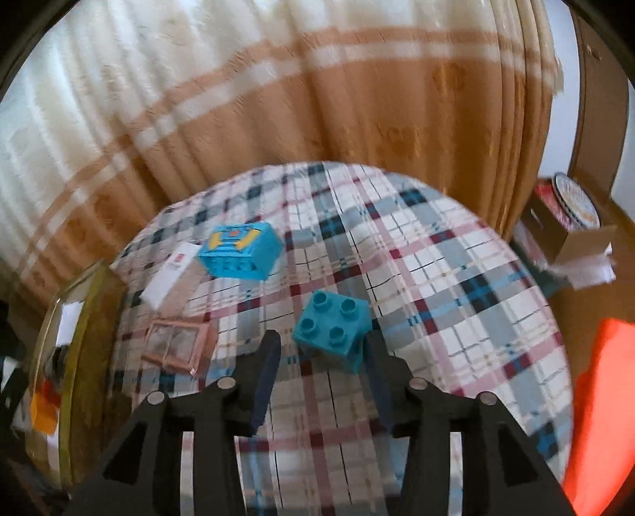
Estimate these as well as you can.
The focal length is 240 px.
**What depth would a depth sensor at the camera report for the point at (418,399)? Give it in meters.**
It's roughly 0.07 m from the lens.

**Work out how far the point at (426,194) is from the camera's viewpoint. Give it in meters.**
Approximately 0.21 m.

**Compute the depth of the point at (232,242) in camera coordinates. Give it in meters.**
Looks like 0.19 m.

**I want to know how far the point at (193,375) is from the camera. Give it in meters.**
Its depth is about 0.15 m.

**Depth estimate for the point at (326,370), please. Give it in meters.**
That's 0.14 m.

**Where along the depth axis is the point at (305,361), counting from the camera? Give it in meters.**
Maybe 0.15 m.

**Now find how far the point at (193,375) is from the point at (418,399). Give it in meters.**
About 0.15 m, straight-line.

